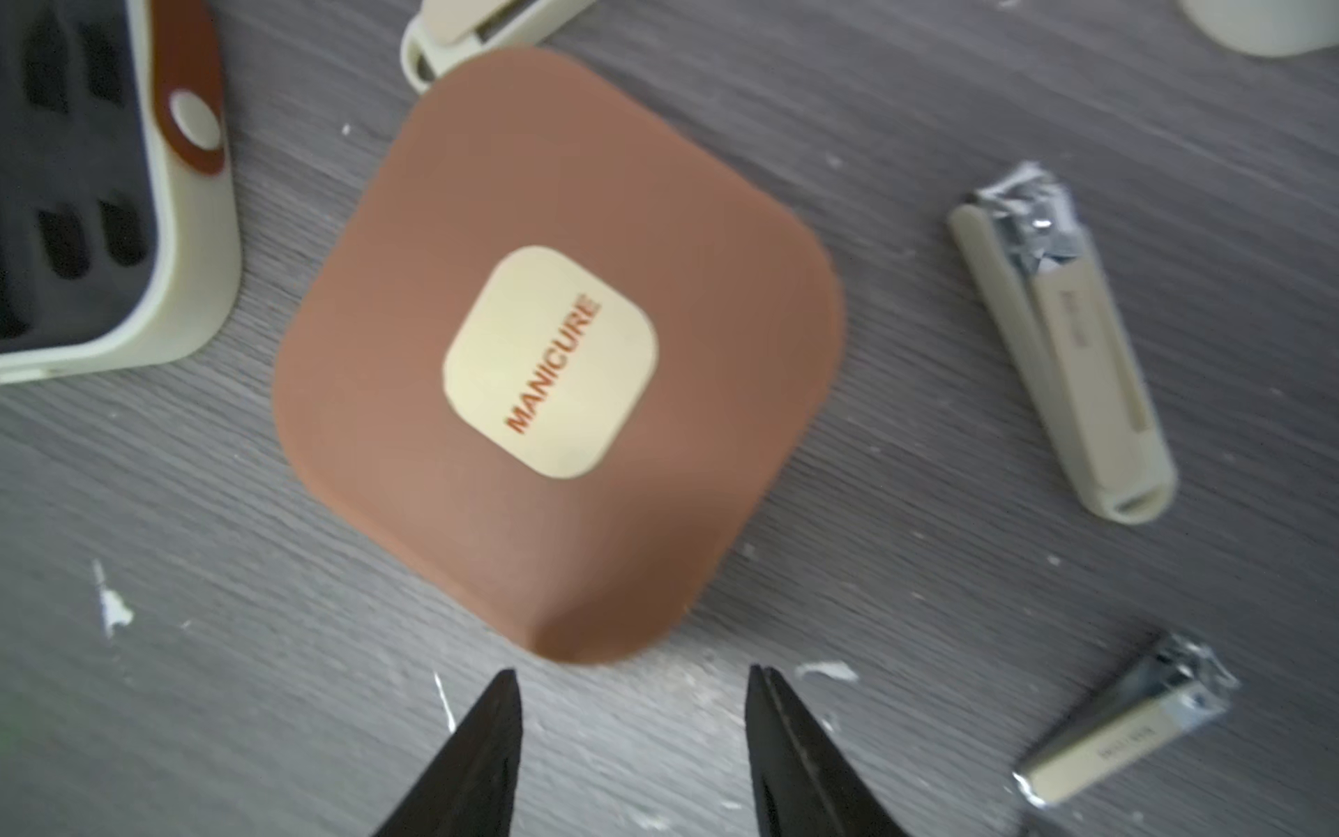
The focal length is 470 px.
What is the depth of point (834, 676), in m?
0.126
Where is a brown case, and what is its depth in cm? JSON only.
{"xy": [560, 353], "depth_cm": 9.6}
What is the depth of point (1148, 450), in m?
0.111
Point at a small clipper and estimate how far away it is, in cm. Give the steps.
Pixel: (1025, 242)
Edges: (997, 183), (1154, 517)
Size in the image = √((1154 - 997)² + (517 - 183)²) = 369 px
Physical size ≈ 8.5 cm
Depth = focal length · physical size / size in the image = 470 · 8.5 / 369 = 10.8 cm
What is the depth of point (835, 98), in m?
0.120
